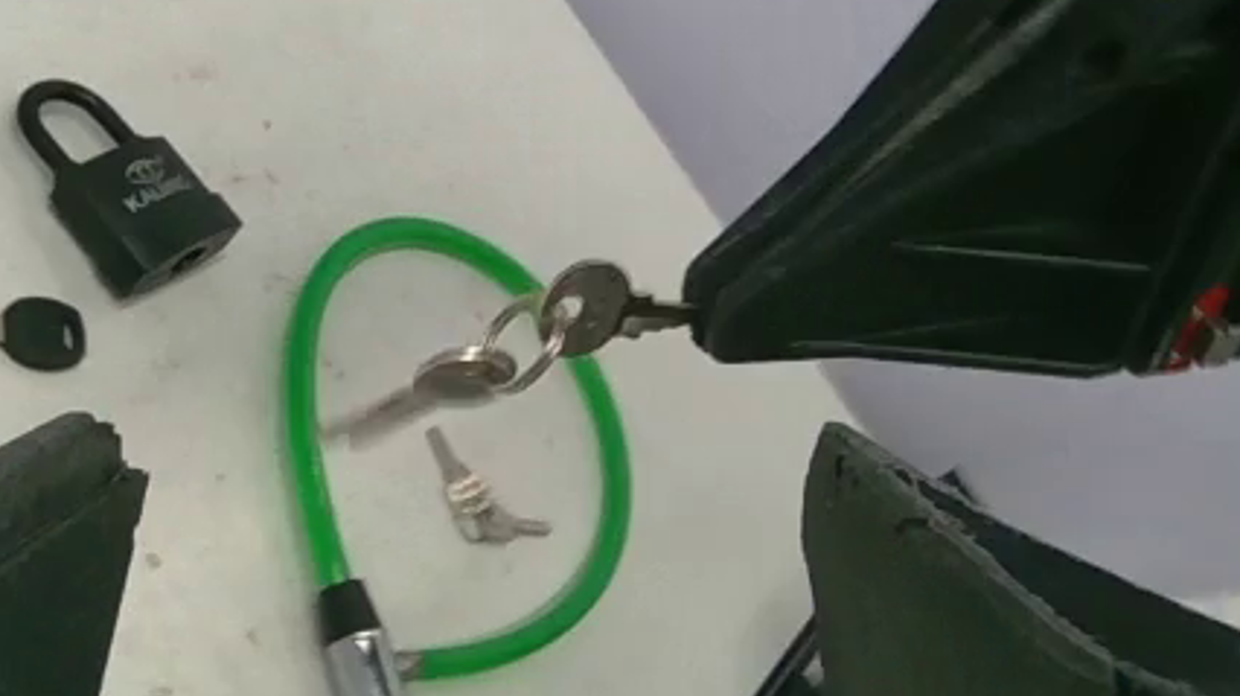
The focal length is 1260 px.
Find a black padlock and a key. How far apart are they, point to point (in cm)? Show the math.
Black padlock: at (149, 222), depth ≈ 45.4 cm
Key: at (39, 333), depth ≈ 42.5 cm
Offset in the image plane ≈ 4.9 cm
Depth offset = 45.4 - 42.5 = 2.9 cm
Distance = √(offset in the image plane² + depth offset²) = √(4.9² + 2.9²) = 5.7 cm
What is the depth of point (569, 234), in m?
0.681
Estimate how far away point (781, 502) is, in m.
0.684
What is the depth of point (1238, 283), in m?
0.227
